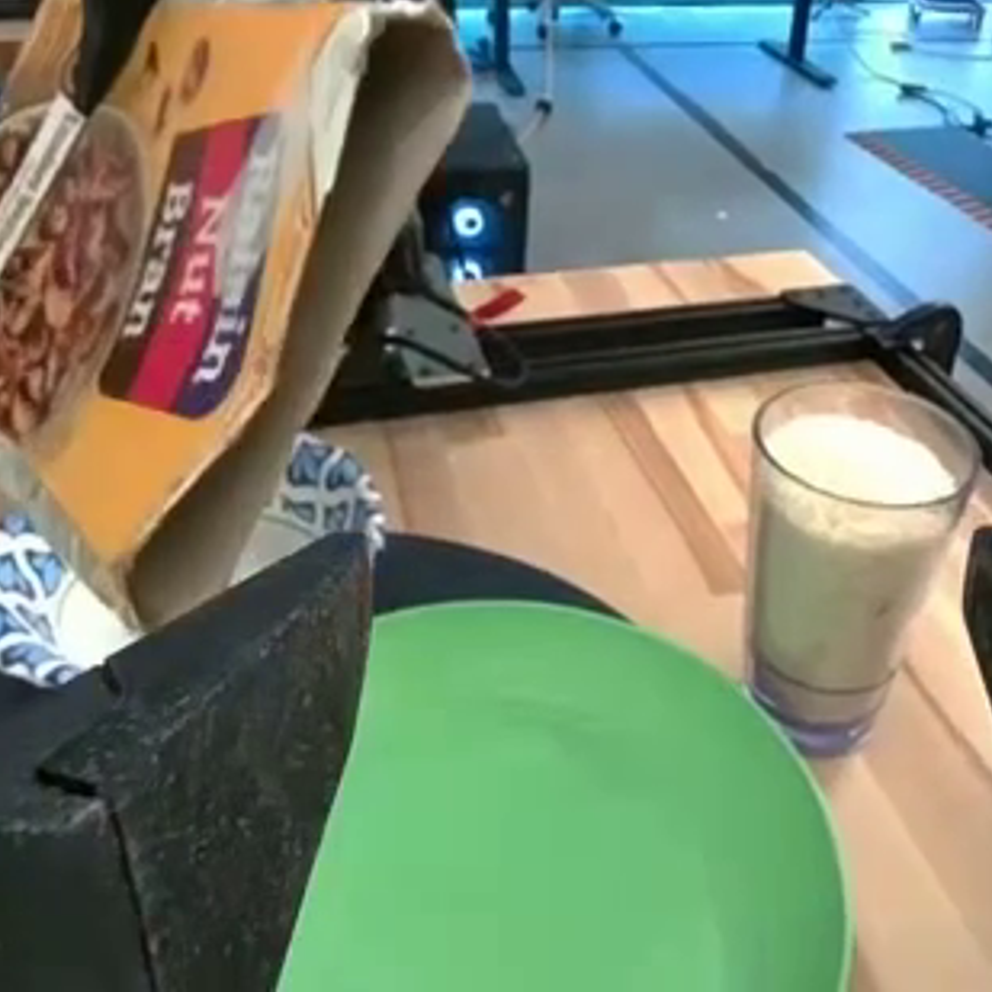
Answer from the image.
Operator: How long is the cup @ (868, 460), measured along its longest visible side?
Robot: 15.3 centimetres
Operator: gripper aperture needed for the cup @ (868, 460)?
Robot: 7.0 centimetres
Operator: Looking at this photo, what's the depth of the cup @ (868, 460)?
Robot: 40.7 centimetres
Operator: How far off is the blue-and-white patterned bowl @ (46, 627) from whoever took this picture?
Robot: 46.7 centimetres
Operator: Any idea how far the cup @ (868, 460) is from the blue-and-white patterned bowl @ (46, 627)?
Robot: 36.7 centimetres
